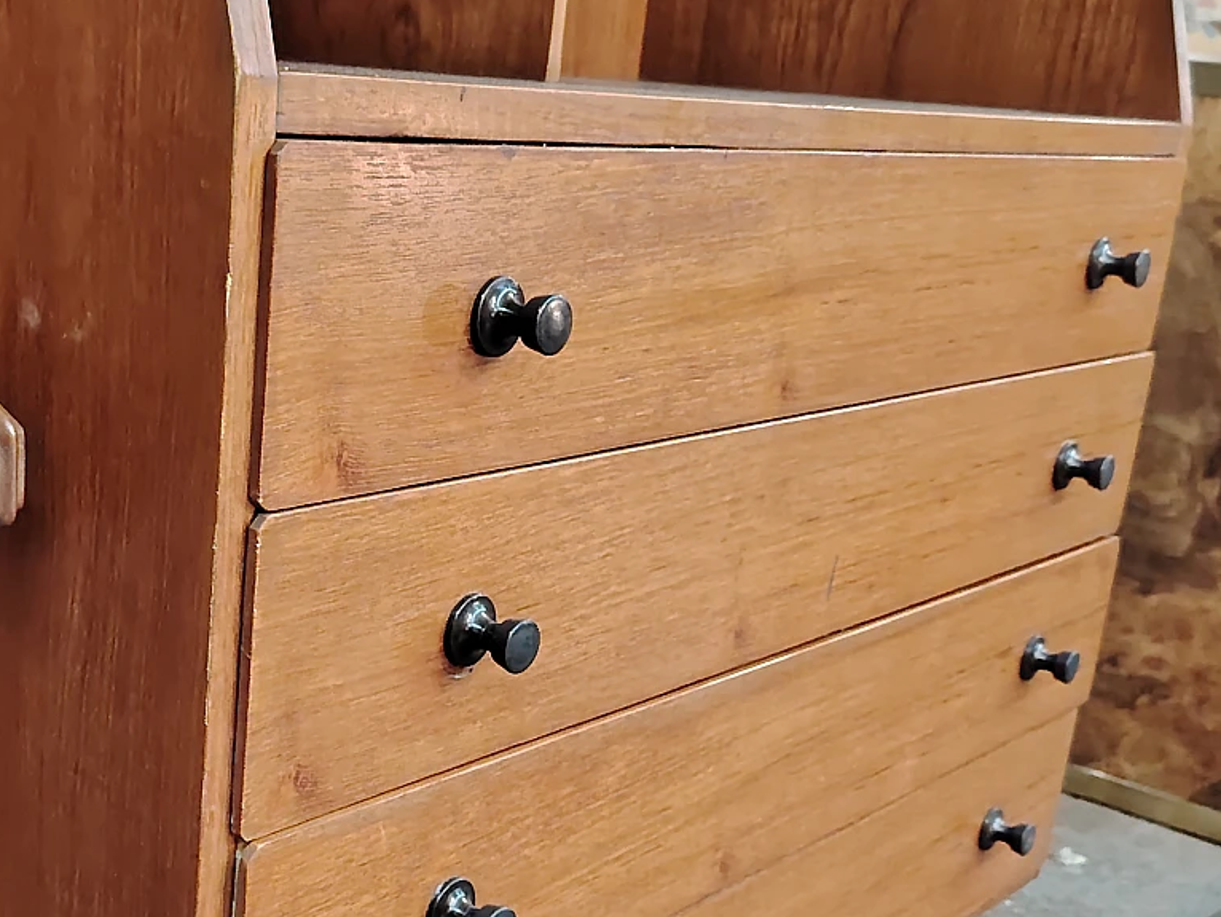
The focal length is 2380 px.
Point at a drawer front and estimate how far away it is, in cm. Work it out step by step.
Pixel: (663, 291)
Opposite edges: (273, 330), (1162, 241)
Apparent size = sqrt((1162 - 273)^2 + (330 - 241)^2) = 893 px
True size: about 54.2 cm
Distance = focal length * true size / apparent size = 2380 * 54.2 / 893 = 144.5 cm
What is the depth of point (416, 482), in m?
1.330
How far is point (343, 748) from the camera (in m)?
1.343
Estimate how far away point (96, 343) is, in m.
1.270
